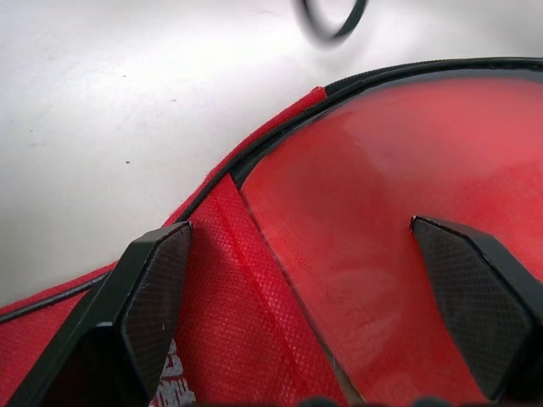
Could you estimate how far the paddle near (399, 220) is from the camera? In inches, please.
4.1 inches
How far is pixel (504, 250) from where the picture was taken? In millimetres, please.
72 millimetres
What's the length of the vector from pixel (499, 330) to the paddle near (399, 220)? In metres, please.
0.044 metres
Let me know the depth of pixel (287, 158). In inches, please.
4.5 inches
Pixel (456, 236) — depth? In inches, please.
3.1 inches
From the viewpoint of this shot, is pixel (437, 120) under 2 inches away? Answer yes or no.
no
